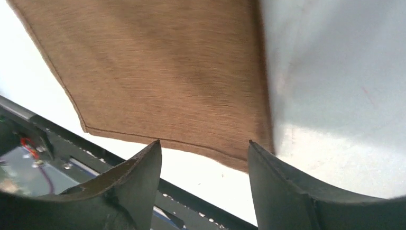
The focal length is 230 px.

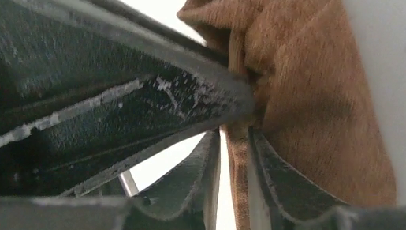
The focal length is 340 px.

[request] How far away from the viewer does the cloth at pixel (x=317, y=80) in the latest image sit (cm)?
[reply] 10.8 centimeters.
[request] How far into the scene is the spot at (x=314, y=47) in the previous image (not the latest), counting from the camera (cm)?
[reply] Approximately 12.2 centimeters.
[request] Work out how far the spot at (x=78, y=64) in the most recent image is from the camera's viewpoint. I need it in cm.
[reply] Roughly 9.1 centimeters.
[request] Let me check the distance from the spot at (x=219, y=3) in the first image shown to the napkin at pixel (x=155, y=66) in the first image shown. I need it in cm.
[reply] Around 7.1 centimeters, point to point.
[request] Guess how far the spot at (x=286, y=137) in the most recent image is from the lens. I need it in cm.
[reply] It's roughly 12.1 centimeters from the lens.
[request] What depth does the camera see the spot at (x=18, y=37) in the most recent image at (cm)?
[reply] The depth is 8.4 centimeters.
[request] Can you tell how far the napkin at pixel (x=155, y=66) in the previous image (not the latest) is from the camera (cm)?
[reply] It's 17.7 centimeters away.
